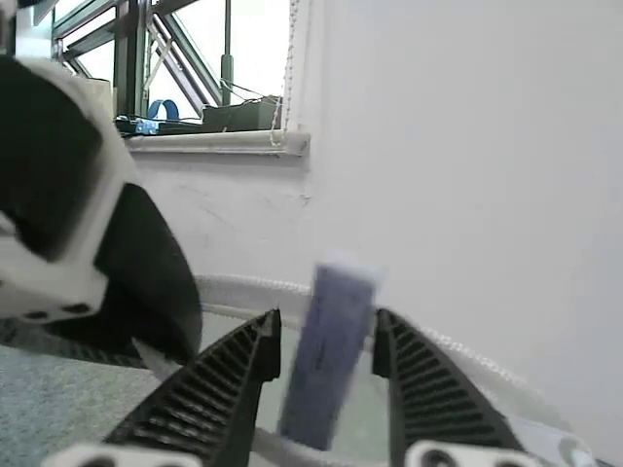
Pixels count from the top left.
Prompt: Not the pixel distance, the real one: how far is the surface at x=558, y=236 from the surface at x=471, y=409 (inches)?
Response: 13 in

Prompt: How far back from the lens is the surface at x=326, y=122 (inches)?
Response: 22 in

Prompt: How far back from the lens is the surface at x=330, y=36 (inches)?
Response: 21 in

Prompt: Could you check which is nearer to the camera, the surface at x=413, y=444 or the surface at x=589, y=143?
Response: The surface at x=413, y=444

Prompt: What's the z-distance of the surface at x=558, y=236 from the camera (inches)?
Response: 15 in

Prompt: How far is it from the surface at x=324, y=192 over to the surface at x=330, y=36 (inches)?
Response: 7 in

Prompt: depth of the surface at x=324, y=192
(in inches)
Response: 22 in

